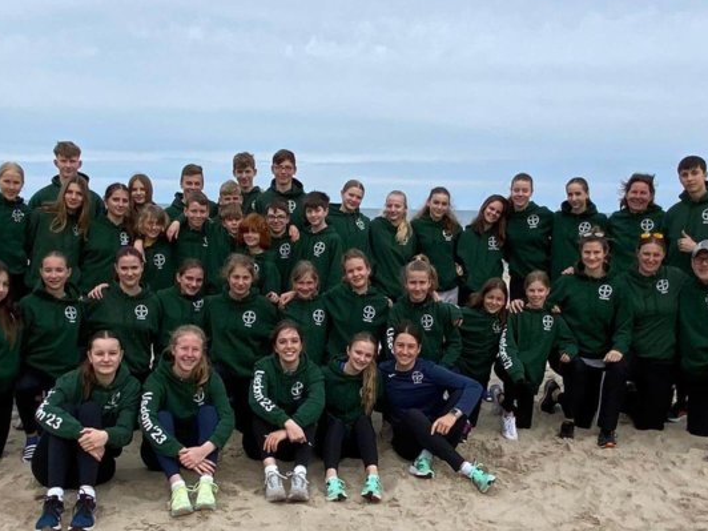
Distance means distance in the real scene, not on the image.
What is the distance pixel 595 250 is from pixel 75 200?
4.58 m

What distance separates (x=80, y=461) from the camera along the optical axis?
4733 millimetres

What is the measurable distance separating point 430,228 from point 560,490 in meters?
3.00

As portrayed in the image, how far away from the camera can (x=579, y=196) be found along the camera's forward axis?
7316 mm

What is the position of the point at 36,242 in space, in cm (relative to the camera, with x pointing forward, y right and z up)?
(635, -277, 20)

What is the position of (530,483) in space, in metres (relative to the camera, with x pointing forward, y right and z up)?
(5.48, 1.30, -1.61)

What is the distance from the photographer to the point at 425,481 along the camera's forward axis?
17.7ft

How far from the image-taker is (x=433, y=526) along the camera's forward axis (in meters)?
4.72

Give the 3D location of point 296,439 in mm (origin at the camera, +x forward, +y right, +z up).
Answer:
(5203, -411, -1235)

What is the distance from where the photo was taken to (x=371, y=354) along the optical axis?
18.3ft

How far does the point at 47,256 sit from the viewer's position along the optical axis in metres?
5.81

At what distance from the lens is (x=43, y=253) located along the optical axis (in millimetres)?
6270

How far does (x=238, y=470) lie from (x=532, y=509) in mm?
2138

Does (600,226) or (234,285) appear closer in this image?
(234,285)

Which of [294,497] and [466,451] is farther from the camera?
[466,451]

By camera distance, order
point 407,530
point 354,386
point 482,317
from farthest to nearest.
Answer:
point 482,317 > point 354,386 > point 407,530

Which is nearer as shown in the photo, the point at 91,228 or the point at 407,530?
the point at 407,530

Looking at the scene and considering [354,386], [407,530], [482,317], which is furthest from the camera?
[482,317]

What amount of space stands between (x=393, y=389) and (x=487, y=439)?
3.70 ft

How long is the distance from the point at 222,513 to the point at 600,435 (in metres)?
3.34

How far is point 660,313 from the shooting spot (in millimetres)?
6530

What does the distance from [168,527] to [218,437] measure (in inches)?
28.0

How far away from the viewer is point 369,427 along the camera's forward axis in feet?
17.8
